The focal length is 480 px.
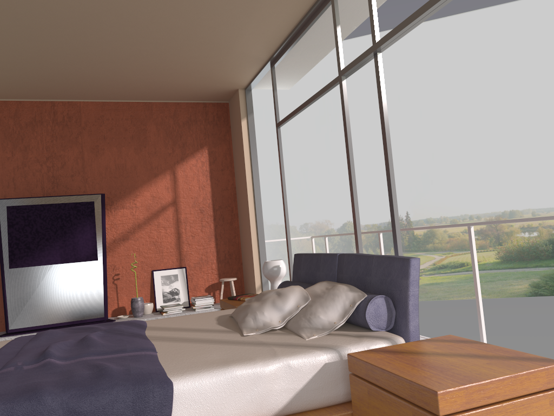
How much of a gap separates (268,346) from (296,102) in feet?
74.1

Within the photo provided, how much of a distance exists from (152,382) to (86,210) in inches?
174

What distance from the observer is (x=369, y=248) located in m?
22.7

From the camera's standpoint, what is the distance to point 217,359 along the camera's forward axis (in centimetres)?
223

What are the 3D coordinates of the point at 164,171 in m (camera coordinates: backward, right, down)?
(-6.65, -1.56, -0.51)

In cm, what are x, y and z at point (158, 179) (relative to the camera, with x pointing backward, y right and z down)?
(-662, -163, -40)

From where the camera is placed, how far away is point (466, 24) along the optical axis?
21445mm

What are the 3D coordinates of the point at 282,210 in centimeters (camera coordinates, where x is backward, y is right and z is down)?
(-2422, 29, 12)

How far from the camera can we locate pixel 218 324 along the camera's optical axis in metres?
3.17

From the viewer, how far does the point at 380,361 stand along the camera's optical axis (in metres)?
1.96

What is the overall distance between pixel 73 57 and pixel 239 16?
6.16ft

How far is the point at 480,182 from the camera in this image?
2105 centimetres

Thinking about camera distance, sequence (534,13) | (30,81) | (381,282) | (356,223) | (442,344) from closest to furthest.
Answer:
(442,344)
(381,282)
(356,223)
(30,81)
(534,13)

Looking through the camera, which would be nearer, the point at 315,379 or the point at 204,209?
the point at 315,379

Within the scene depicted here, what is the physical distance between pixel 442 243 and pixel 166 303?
17541mm

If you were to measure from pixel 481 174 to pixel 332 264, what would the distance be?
778 inches

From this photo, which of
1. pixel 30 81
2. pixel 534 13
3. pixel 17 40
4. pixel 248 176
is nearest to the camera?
pixel 17 40

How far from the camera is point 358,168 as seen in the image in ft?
75.3

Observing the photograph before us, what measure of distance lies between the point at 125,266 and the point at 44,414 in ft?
15.6

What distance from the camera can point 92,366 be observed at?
2.15m

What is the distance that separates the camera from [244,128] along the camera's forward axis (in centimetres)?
648

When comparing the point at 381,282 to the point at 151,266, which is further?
the point at 151,266

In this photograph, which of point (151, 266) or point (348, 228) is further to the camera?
point (348, 228)
